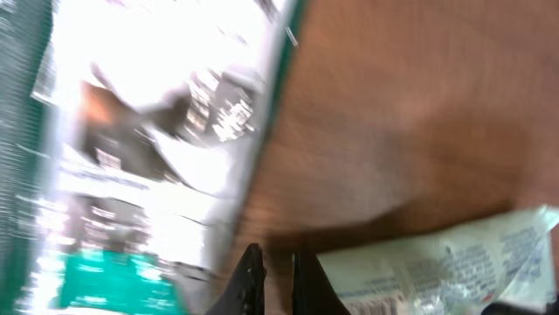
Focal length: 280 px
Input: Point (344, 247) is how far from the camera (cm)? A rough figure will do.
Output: 13cm from the camera.
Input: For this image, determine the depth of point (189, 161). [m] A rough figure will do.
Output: About 0.09m from the camera.
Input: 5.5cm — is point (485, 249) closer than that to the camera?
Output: no
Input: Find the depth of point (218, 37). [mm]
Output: It's about 82mm away.
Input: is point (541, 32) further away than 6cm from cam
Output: yes
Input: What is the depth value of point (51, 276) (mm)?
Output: 85mm from the camera.
